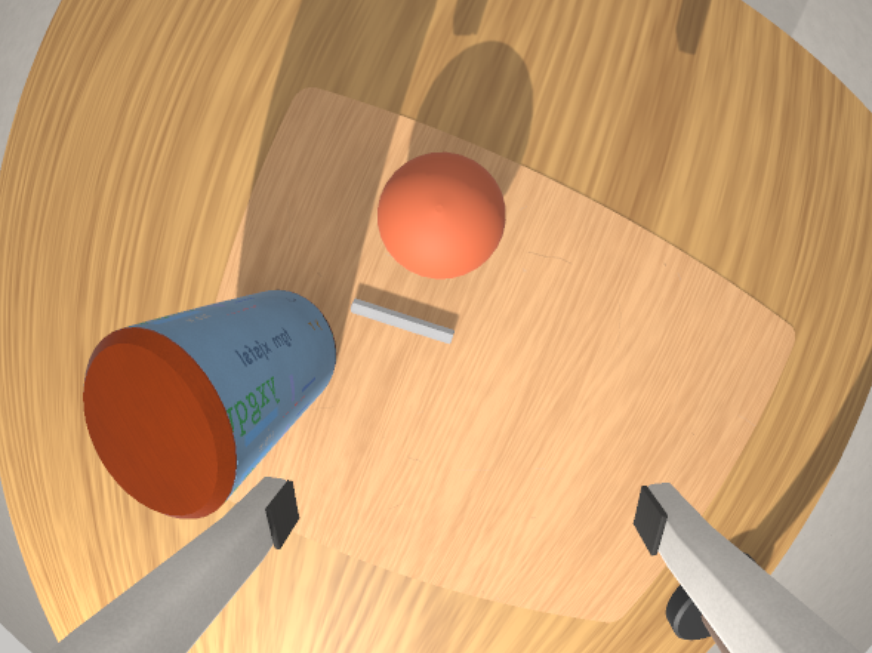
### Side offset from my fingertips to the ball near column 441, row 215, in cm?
That's 1.0 centimeters to the left.

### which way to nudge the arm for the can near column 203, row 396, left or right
Looks like left.

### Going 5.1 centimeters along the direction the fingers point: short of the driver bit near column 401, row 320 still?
yes

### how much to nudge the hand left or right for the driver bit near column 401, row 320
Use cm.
From here, 3.4 centimeters to the left.

